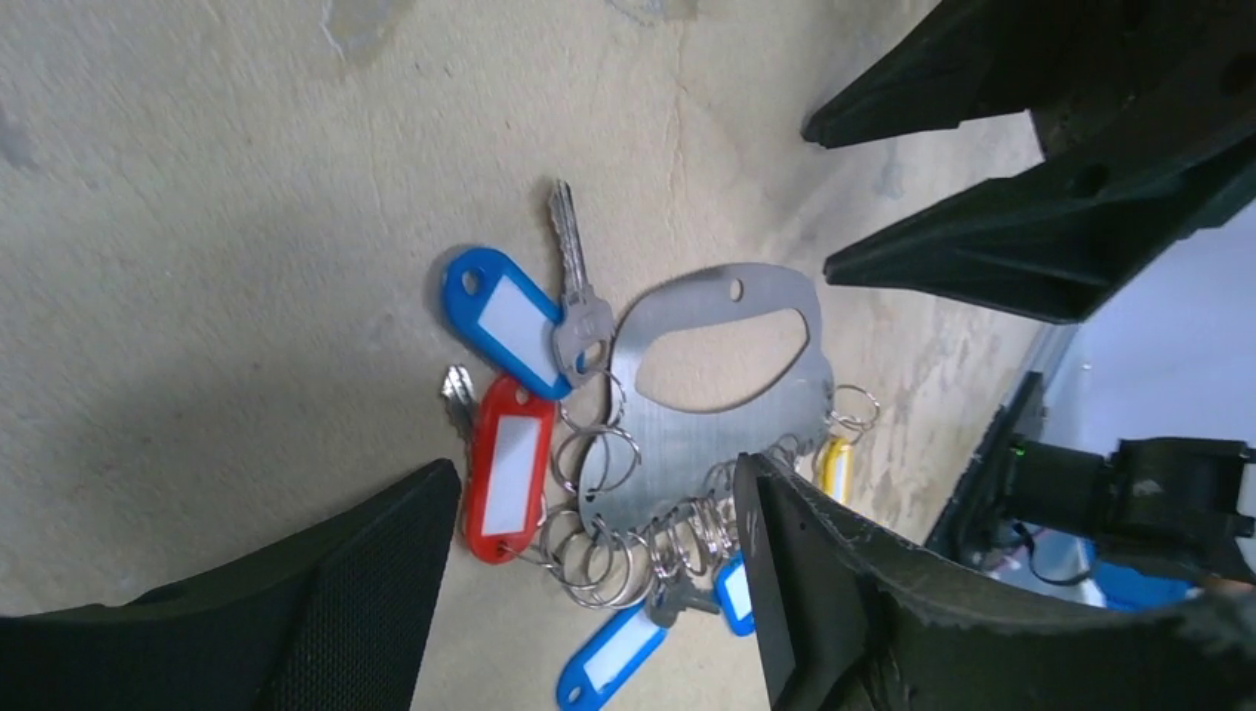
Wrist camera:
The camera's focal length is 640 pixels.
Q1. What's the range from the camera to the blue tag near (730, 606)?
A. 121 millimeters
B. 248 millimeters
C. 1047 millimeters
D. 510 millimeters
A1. B

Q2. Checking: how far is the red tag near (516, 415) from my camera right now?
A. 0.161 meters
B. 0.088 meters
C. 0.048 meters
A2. A

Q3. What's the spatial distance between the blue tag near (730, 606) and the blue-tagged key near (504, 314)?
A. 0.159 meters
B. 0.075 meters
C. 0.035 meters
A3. A

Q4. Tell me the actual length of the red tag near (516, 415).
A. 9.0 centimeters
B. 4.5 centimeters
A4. B

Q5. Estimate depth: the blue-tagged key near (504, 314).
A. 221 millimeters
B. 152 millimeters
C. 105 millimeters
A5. B

